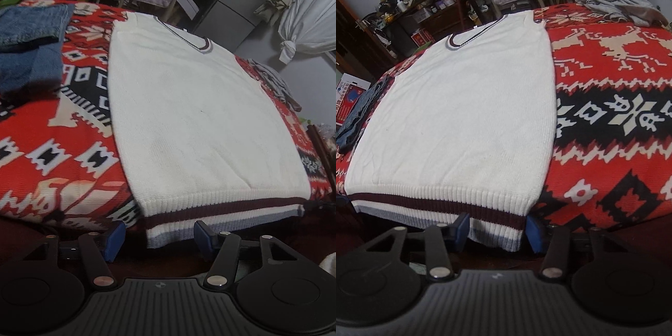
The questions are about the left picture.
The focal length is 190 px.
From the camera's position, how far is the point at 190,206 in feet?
0.594

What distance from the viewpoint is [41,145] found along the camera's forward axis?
0.447 ft

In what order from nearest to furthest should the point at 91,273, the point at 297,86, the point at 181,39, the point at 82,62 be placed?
the point at 91,273 → the point at 82,62 → the point at 181,39 → the point at 297,86

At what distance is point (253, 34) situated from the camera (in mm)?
1466

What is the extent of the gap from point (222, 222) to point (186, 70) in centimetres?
24.3

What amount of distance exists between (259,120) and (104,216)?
331 mm

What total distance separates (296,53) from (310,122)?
0.621 metres

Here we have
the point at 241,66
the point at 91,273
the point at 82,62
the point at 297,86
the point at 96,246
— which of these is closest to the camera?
the point at 91,273

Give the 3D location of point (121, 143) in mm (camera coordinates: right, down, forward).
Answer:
(-42, -22, 169)

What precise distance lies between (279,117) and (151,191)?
43.0cm

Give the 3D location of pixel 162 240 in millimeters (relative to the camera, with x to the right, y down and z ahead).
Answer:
(-5, 71, 180)

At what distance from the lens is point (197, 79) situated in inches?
11.65

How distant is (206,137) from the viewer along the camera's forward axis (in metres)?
0.231

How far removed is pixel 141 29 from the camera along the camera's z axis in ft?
1.070

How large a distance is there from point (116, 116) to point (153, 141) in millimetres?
46

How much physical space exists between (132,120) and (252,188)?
166mm

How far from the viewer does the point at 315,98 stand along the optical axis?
1.050 meters

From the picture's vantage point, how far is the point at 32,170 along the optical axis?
12.4 cm

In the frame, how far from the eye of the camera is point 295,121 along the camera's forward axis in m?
0.547

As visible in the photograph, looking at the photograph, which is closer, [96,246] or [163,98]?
[96,246]

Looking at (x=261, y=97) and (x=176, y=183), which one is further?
(x=261, y=97)

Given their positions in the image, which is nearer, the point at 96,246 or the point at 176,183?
the point at 96,246

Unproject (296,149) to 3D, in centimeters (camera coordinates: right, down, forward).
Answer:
(31.1, -5.0, 39.0)
